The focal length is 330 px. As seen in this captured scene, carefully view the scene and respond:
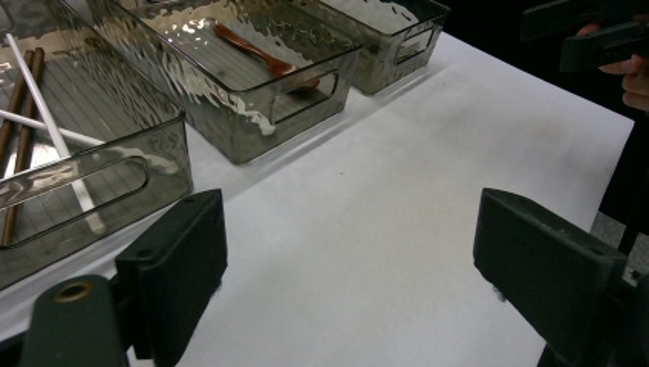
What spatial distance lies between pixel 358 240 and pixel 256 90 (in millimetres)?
139

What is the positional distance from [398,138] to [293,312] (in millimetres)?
218

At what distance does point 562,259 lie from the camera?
6.6 cm

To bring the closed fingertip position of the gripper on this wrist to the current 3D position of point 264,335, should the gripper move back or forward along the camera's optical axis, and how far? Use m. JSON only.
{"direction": "forward", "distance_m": 0.091}

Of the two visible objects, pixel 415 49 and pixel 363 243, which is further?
pixel 415 49

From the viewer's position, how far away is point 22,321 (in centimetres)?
18.7

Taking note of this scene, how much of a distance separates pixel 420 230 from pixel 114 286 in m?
0.247

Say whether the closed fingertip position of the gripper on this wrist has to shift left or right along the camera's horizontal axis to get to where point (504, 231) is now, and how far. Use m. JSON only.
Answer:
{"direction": "right", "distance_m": 0.035}

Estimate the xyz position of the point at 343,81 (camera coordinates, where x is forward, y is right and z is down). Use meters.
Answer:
(0.330, 0.019, -0.102)

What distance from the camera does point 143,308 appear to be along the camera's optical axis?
2.56 inches

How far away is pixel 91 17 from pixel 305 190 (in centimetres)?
30.8

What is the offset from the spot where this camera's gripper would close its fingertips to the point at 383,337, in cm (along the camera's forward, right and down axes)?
(10.2, 2.9, 9.3)

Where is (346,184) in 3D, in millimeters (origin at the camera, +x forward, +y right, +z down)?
(300, 20, 0)

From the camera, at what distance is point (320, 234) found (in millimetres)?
260

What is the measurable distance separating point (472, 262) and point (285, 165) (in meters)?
0.177

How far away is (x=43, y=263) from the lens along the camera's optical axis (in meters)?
0.201

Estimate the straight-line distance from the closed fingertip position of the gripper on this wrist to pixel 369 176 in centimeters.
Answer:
20.1

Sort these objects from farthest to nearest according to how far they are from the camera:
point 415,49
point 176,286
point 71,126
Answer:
point 415,49, point 71,126, point 176,286

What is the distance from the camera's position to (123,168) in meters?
0.265

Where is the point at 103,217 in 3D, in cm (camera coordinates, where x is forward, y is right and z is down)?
(21.2, -14.2, 2.2)

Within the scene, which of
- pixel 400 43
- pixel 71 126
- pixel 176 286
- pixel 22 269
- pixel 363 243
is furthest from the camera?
pixel 400 43

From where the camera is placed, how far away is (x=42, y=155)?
0.857 ft

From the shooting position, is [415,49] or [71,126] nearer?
[71,126]

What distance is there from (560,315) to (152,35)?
323mm

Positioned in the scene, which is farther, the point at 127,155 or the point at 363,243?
the point at 363,243

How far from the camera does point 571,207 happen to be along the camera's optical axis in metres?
0.331

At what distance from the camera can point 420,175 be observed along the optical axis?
325 mm
